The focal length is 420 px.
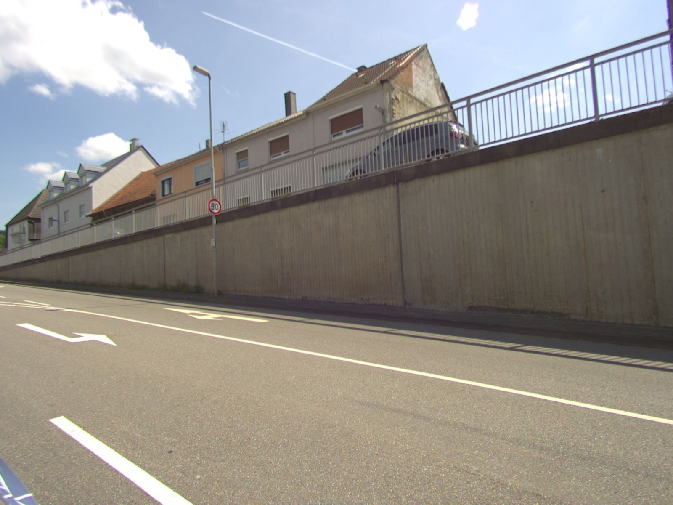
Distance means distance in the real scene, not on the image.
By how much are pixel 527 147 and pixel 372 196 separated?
12.9ft

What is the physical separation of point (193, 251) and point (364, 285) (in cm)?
851

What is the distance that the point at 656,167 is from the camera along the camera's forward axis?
756 cm

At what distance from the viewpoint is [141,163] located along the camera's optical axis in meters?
44.2

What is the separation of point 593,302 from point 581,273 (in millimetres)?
552

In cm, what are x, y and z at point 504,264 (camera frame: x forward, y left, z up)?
(913, -359, -26)

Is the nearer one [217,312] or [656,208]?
[656,208]

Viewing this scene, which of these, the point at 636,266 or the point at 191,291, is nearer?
the point at 636,266

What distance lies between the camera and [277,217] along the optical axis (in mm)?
13646

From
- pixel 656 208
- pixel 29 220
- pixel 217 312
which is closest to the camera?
pixel 656 208

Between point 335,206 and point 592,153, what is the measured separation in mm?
6353

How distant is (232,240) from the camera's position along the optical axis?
49.7 ft

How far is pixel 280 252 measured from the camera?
1356cm

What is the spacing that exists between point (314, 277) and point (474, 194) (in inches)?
206

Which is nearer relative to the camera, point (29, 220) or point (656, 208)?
point (656, 208)

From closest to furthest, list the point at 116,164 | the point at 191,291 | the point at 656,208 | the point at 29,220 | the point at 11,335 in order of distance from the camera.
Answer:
the point at 656,208 < the point at 11,335 < the point at 191,291 < the point at 116,164 < the point at 29,220

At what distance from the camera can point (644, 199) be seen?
7.64m

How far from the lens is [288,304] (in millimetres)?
11942

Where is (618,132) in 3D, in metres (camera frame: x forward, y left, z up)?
(7.90, -5.19, 2.14)

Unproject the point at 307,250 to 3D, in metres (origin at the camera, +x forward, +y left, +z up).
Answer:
(12.79, 0.88, 0.06)

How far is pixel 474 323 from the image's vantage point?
331 inches

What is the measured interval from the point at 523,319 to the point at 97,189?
42.5 metres

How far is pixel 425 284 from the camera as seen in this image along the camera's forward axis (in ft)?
33.8
